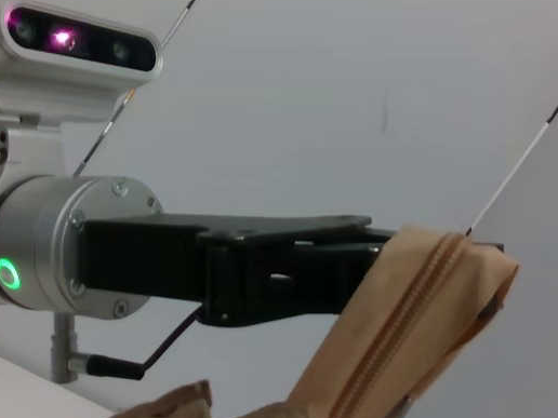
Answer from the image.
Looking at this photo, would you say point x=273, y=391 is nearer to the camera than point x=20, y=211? Nope
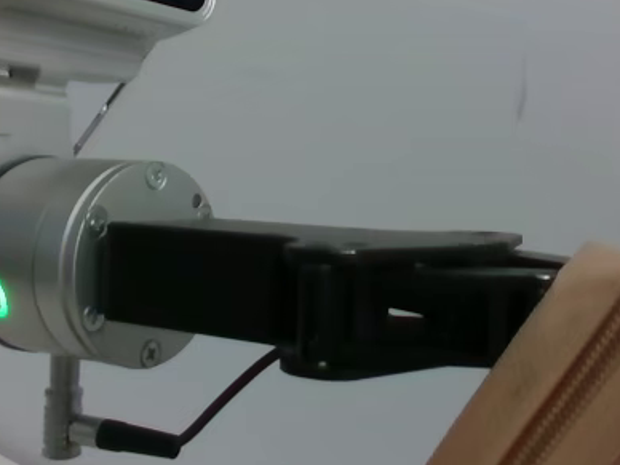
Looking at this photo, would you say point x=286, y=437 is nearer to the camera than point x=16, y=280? Nope
